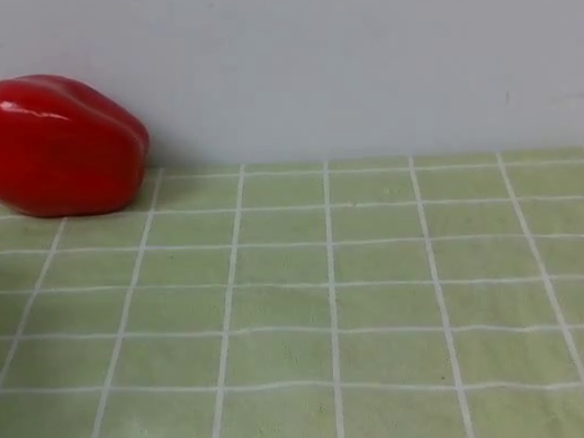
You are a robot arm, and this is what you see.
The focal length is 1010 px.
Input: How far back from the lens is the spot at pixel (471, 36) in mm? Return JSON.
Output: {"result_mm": 564}
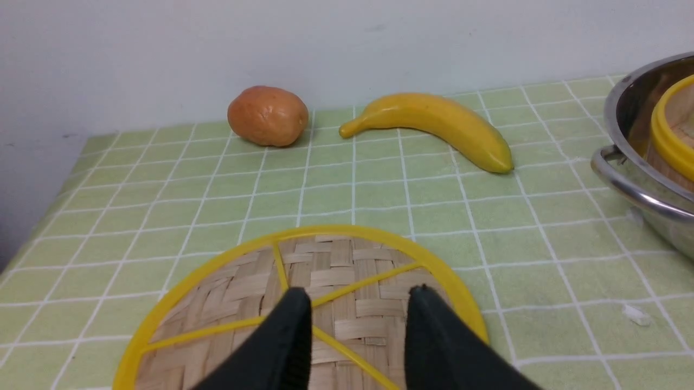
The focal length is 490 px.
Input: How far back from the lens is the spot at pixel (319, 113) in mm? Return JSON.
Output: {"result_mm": 555}
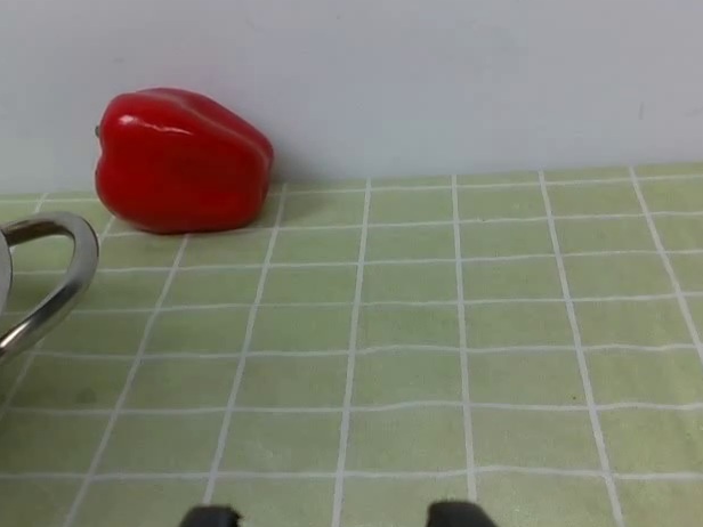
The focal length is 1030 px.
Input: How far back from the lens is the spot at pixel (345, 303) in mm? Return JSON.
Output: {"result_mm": 477}
